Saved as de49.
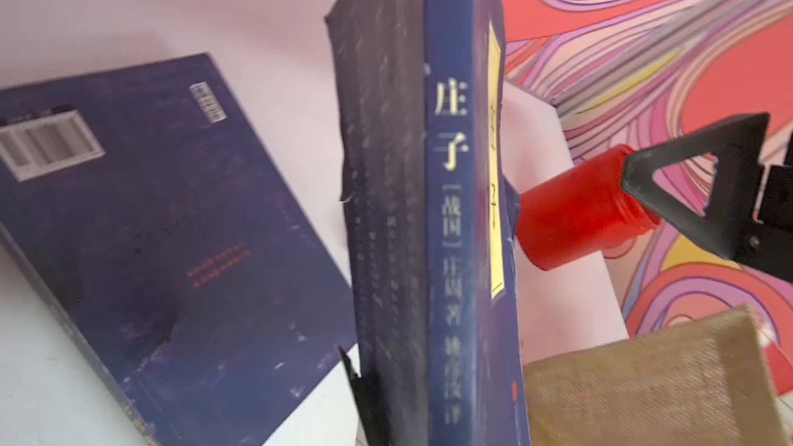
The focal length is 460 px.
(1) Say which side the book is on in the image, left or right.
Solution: left
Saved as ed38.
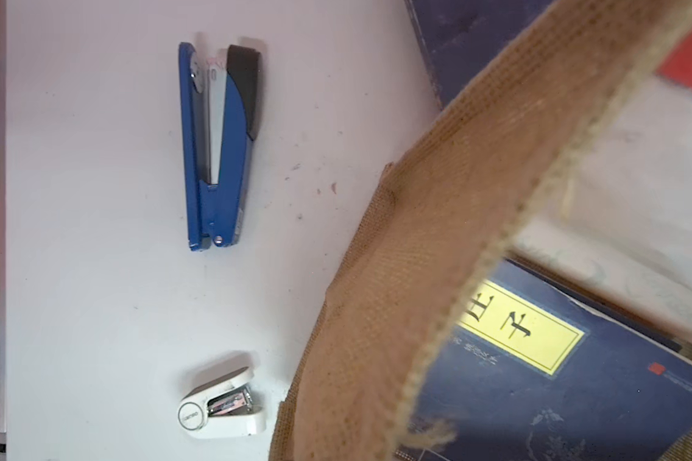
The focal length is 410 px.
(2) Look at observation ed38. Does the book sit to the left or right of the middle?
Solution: right
